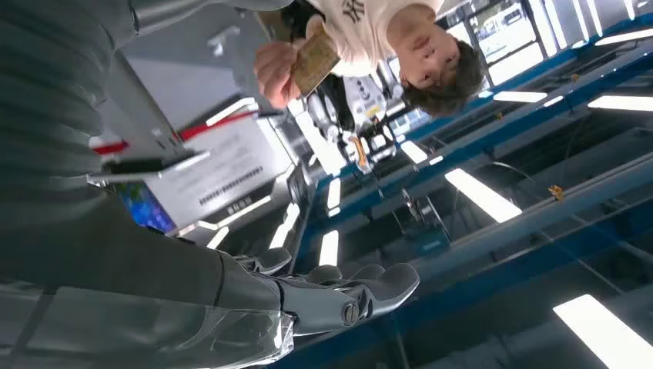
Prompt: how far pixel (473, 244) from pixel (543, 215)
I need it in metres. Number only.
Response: 0.51

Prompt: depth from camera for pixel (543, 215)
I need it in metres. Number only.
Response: 2.31

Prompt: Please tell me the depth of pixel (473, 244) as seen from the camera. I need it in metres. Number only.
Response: 2.50

